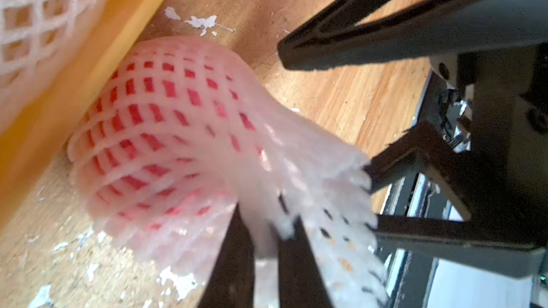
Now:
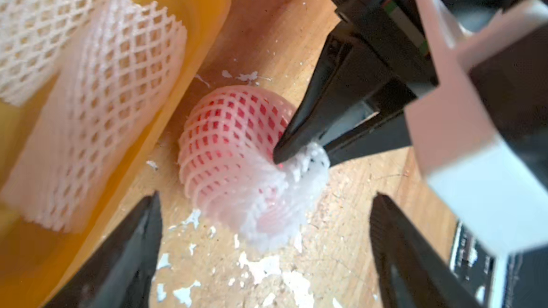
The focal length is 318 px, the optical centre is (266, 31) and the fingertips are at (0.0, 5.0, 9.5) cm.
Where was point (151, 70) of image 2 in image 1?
[41, 13]
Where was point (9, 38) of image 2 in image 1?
out of view
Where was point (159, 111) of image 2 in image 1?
[55, 83]
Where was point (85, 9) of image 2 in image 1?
out of view
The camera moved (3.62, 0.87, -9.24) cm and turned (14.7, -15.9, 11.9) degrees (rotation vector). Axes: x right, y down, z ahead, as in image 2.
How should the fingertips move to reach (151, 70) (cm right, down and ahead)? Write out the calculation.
In image 1: (41, 13)
Lens distortion: small
Without the rotation = (41, 13) rotated by (-14.7, 15.9, -11.9) degrees = (158, 126)
Disparity in y = 126 - 70 = 56 px
Pixels from centre = 126 - 31 = 95 px
Depth = (focal length · move down - pixels from centre · move ahead) / disparity = (318 · 0.87 - 95 · (-9.24)) / 56 = (276.66 - (-877.8)) / 56 = 1154.46 / 56 = 20.6 cm
Right of the camera = (x - centre x) · depth / focal length = (151 - 266) · 20.6 / 318 = -7.4 cm
Down from the camera = (y - centre y) · depth / focal length = (70 - 31) · 20.6 / 318 = 2.5 cm
From the fingertips = (right, down, depth) - fingertips = (-7.4, 2.5, 20.6) - (0.0, 5.0, 9.5) = (-7.4, -2.5, 11.1) cm
Between the fingers? no
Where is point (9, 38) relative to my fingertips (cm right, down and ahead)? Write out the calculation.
In image 1: out of view, so can't triangulate
Estimated depth ≈ 18.9 cm
Right of the camera = (x - centre x) · depth / focal length = (9 - 266) · 18.9 / 318 = -15.3 cm
Down from the camera = (y - centre y) · depth / focal length = (38 - 31) · 18.9 / 318 = 0.4 cm
From the fingertips = (right, down, depth) - fingertips = (-15.3, 0.4, 18.9) - (0.0, 5.0, 9.5) = (-15.3, -4.6, 9.4) cm
Between the fingers? no
